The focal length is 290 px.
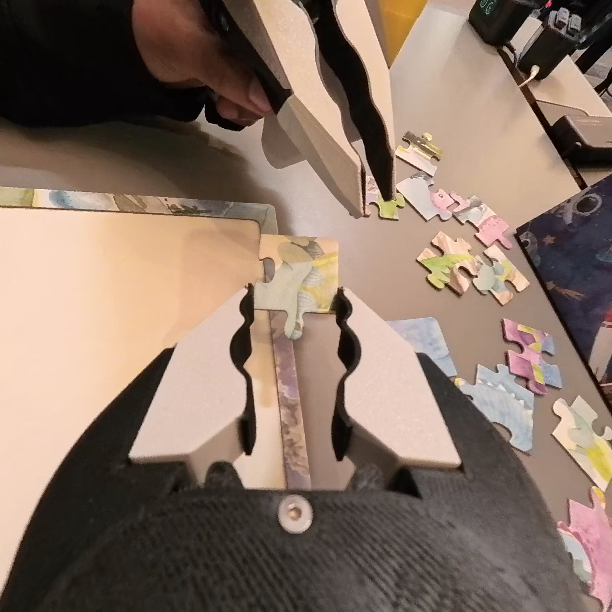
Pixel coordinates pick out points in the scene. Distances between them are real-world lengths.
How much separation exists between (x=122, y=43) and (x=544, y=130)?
48.1 cm

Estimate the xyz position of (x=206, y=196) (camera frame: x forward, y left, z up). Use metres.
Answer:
(0.216, 0.075, 0.081)

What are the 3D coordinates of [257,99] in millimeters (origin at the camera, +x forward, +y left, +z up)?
(148, 25, 104)

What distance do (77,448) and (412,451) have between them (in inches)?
2.92

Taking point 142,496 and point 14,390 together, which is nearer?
point 142,496

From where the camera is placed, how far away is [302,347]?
0.185 m

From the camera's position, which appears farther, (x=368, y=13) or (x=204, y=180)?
(x=204, y=180)

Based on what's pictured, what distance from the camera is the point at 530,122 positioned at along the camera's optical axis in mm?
396

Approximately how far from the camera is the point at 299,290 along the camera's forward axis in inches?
6.12

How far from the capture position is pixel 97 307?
16.3cm

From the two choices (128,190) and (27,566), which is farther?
(128,190)

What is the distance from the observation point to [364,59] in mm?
150

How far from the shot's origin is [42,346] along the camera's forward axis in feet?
0.482

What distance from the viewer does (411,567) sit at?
0.141 ft

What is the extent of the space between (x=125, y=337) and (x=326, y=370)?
12.1 cm

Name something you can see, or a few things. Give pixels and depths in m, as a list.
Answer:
- cream puzzle tray (102, 287): 0.168 m
- yellow bin (407, 9): 0.304 m

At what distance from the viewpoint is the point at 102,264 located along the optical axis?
173mm

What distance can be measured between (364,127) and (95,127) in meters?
0.200
